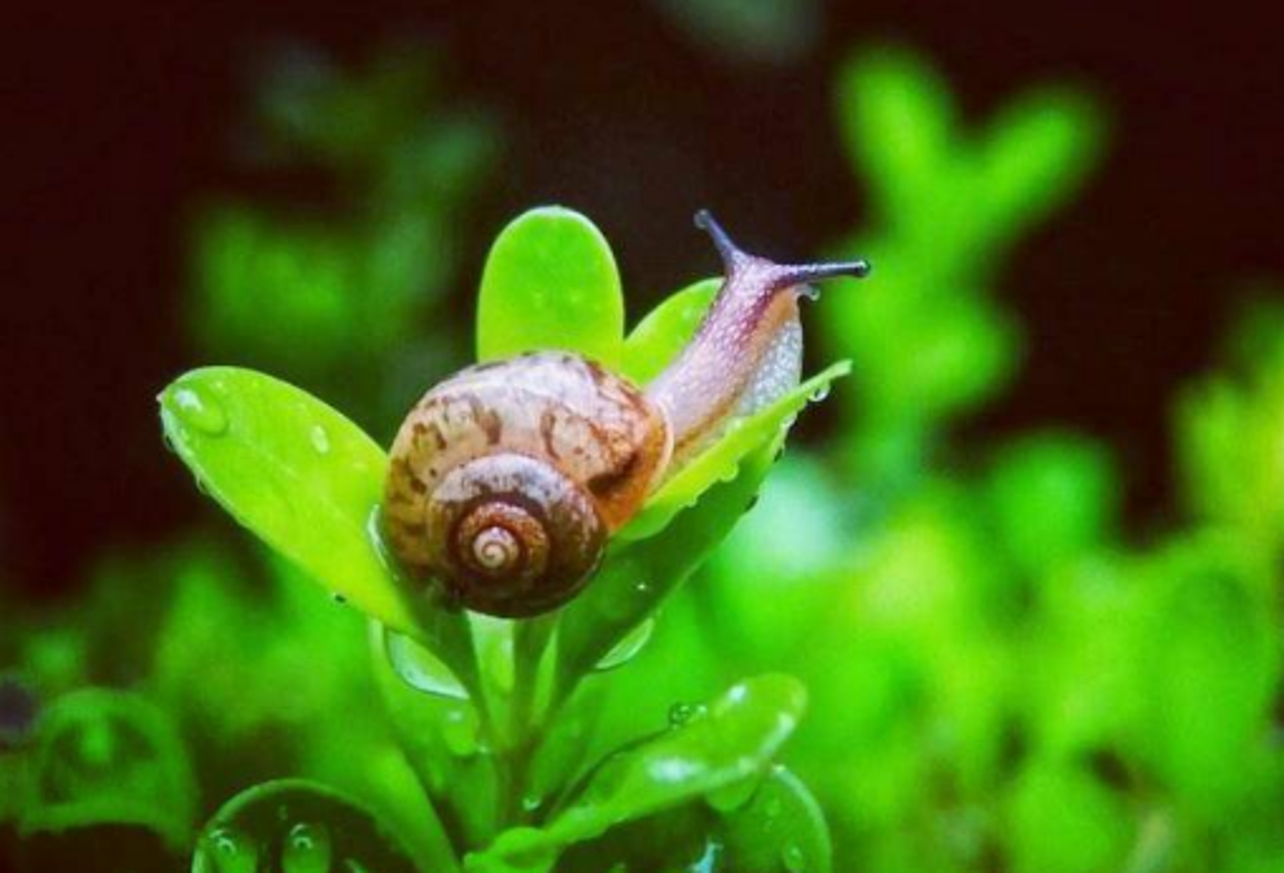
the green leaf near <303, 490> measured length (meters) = 0.017
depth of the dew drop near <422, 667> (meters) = 0.131
